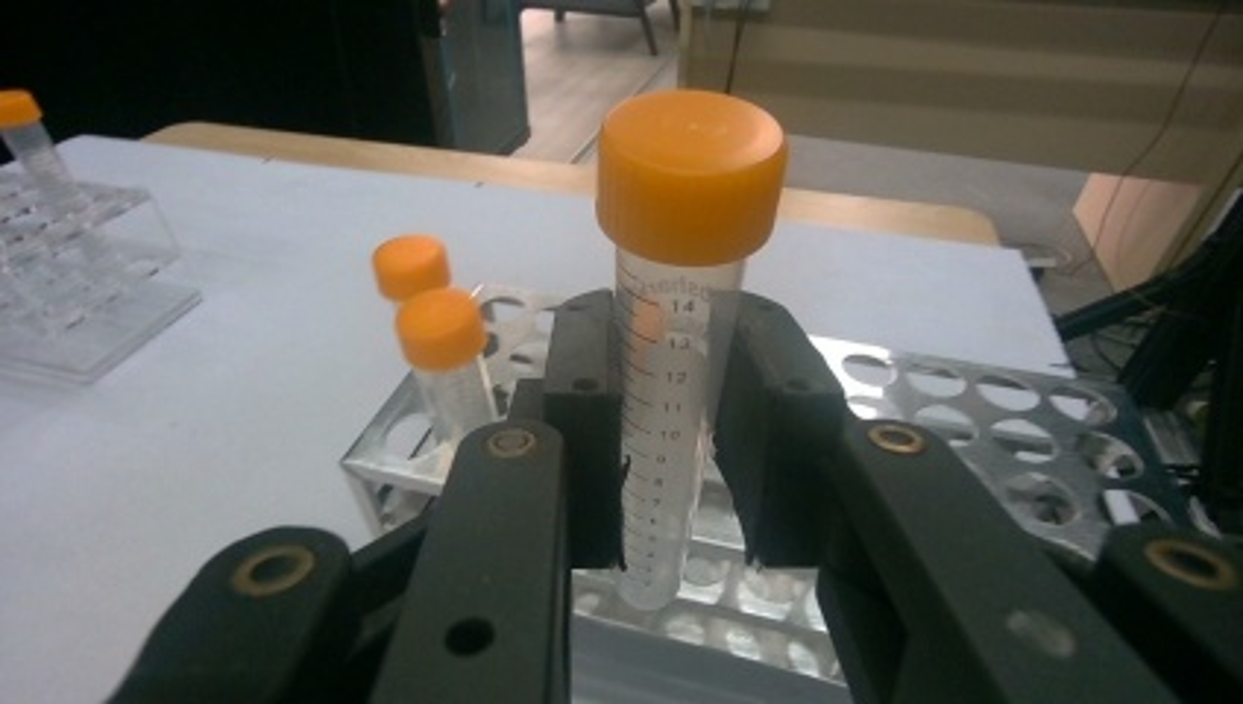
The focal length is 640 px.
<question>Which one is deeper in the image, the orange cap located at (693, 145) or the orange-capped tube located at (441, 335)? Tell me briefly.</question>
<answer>The orange-capped tube is the more distant one.</answer>
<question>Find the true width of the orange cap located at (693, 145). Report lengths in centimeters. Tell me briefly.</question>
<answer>Looks like 1.8 cm.</answer>
